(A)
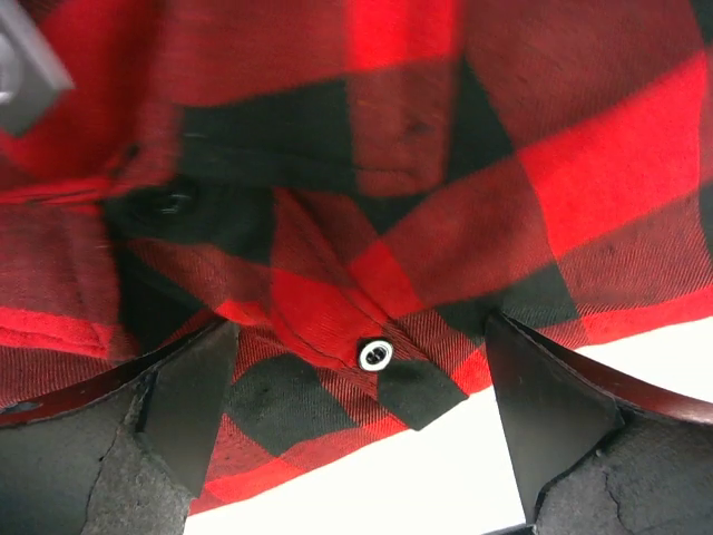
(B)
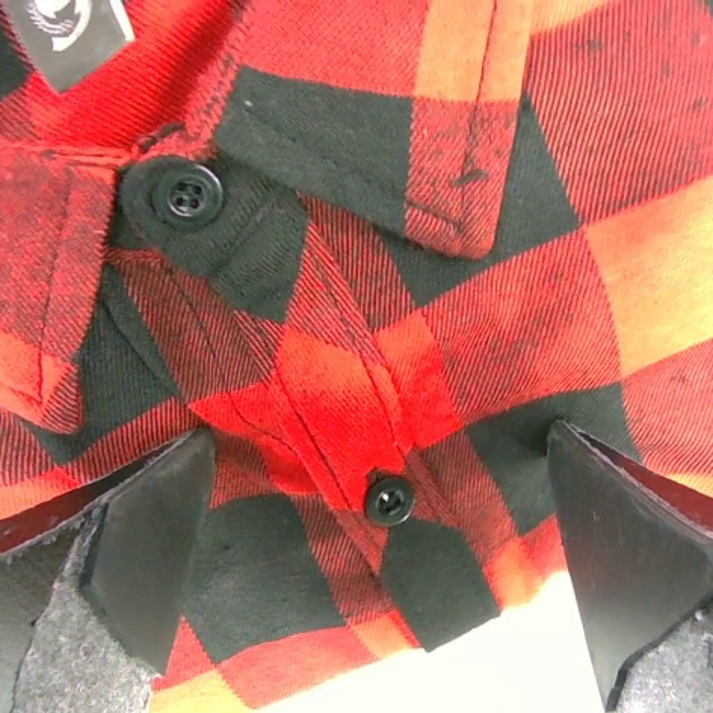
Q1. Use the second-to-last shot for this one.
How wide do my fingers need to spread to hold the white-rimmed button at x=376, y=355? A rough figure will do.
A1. Around 11mm, I'd say.

